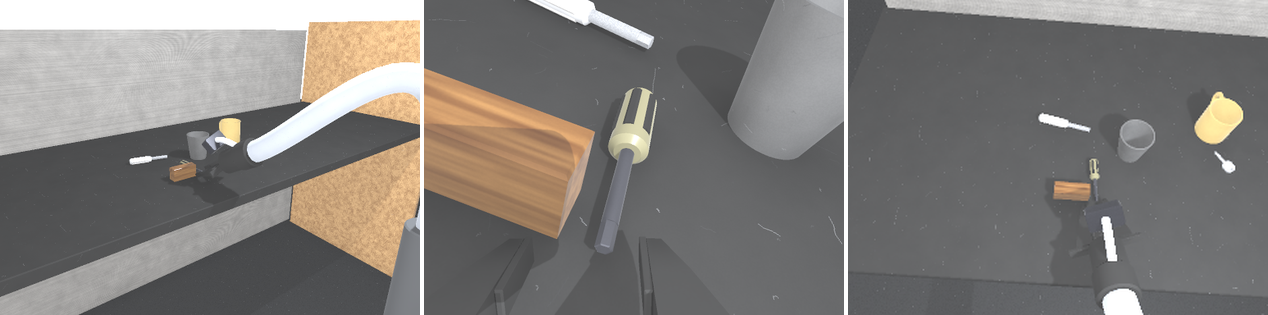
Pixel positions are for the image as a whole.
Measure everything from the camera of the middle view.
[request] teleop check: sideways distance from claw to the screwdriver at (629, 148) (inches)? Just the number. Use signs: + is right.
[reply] 0.6
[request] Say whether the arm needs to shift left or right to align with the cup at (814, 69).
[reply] right
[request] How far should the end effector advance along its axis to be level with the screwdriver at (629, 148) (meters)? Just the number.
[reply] 0.045
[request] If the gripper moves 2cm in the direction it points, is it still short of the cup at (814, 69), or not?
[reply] yes
